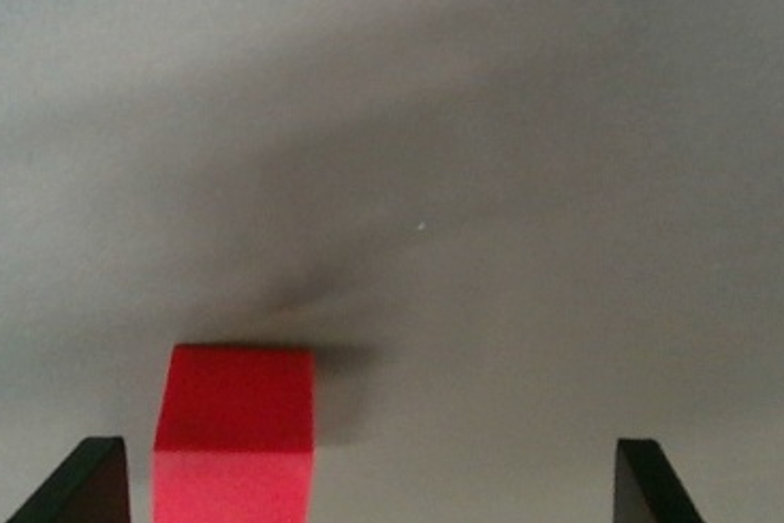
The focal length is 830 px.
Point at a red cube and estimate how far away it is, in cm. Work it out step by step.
Location: (236, 425)
Opposite edges: (154, 451), (312, 451)
Span in pixels = 312 - 154 = 158 px
Actual span ≈ 3.4 cm
Depth = focal length × actual span / span in pixels = 830 × 3.4 / 158 = 17.9 cm
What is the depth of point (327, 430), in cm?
22.2
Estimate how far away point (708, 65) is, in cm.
18.2
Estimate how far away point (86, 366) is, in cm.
20.2
